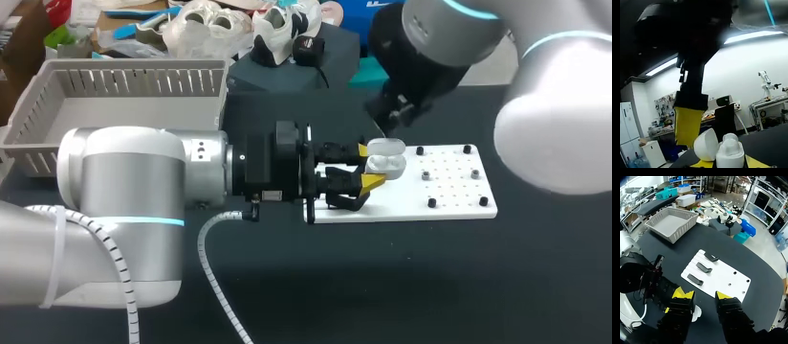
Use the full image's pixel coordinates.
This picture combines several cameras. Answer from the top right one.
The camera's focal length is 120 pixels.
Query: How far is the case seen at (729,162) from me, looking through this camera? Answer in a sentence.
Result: That's 0.07 m.
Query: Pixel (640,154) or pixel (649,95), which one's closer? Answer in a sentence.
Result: It looks like pixel (640,154) is nearer.
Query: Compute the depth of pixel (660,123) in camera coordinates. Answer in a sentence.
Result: I'd say 3.44 m.
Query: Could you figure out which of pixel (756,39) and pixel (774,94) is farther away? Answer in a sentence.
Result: I'd go with pixel (756,39).
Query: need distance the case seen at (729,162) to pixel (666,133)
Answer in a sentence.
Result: That's roughly 3.06 m.
